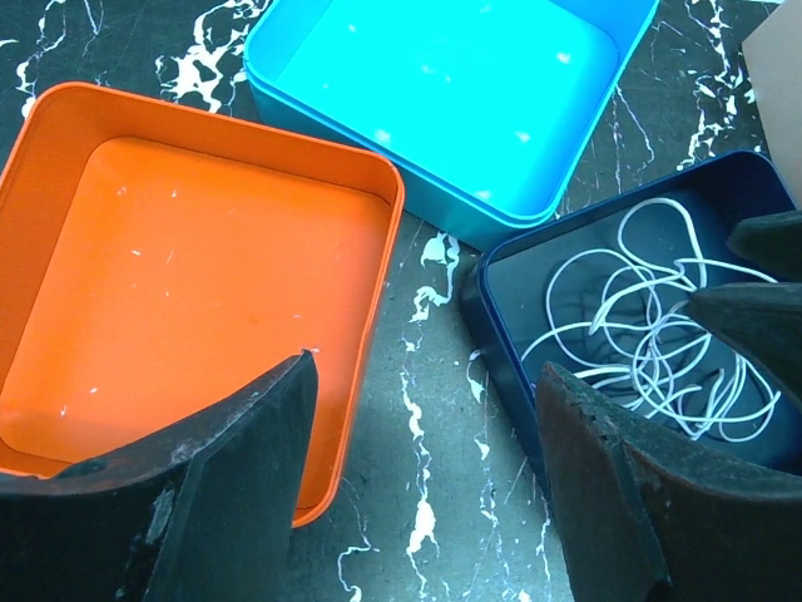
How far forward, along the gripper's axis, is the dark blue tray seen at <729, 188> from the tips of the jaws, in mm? ~185 millimeters
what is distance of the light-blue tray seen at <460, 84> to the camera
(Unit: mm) ~349 millimeters
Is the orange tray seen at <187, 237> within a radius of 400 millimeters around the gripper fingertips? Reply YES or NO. YES
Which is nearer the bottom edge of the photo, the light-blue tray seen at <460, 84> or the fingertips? the fingertips
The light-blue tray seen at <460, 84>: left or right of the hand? right
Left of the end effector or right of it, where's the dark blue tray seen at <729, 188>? right
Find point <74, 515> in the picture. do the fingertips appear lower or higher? higher
